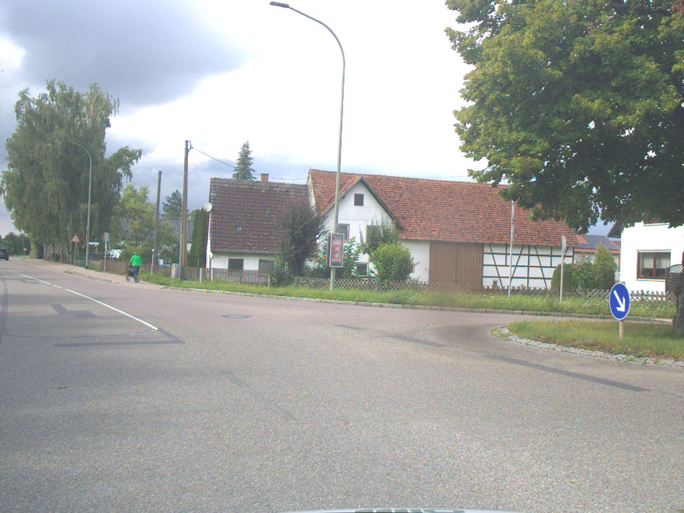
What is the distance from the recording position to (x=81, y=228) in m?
71.7

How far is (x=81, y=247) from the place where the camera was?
247 feet

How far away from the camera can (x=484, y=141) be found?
12.4 m

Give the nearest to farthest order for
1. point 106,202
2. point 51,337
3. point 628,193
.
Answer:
1. point 51,337
2. point 628,193
3. point 106,202

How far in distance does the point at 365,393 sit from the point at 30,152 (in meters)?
76.6

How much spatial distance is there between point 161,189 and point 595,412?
3995 cm

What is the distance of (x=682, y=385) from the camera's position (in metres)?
8.41

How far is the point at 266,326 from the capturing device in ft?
50.7

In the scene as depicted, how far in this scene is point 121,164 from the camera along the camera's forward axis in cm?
7949

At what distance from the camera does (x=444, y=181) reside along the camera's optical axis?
55.6 m

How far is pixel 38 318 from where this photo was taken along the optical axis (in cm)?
1725

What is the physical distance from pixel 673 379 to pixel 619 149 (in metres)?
6.51

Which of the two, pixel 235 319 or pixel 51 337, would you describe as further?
pixel 235 319

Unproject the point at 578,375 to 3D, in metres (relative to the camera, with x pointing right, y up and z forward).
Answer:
(3.18, -1.53, 9.16)

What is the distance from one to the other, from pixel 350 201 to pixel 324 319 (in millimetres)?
32621

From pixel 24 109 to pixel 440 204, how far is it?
4675 cm

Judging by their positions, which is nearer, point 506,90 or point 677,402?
point 677,402

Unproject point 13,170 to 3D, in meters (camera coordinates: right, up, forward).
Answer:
(-34.76, 8.66, 74.75)

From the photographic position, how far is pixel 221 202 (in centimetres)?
5009

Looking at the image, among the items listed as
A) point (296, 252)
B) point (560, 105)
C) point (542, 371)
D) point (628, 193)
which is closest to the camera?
point (542, 371)

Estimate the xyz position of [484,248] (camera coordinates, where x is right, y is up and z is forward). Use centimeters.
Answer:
(1086, 61, 5195)

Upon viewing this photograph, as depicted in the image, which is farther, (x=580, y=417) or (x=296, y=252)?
(x=296, y=252)

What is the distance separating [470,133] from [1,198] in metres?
73.1
